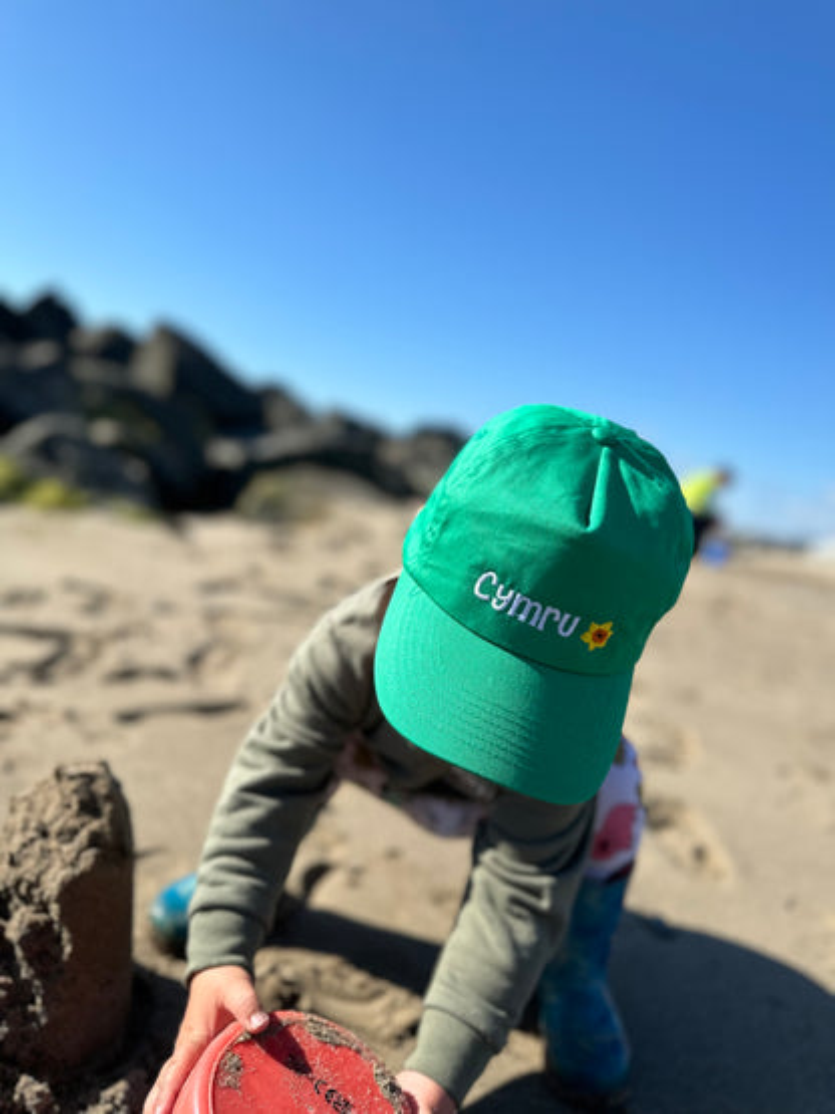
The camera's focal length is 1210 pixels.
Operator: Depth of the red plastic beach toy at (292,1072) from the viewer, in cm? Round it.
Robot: I'd say 74 cm.
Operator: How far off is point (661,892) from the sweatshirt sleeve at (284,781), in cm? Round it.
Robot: Looks like 50 cm.
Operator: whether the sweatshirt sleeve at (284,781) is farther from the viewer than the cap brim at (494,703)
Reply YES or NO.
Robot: YES
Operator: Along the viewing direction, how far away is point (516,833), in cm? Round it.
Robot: Roughly 86 cm from the viewpoint.
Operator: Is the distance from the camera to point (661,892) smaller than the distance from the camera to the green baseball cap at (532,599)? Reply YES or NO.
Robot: NO
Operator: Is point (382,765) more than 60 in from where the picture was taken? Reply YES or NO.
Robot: NO
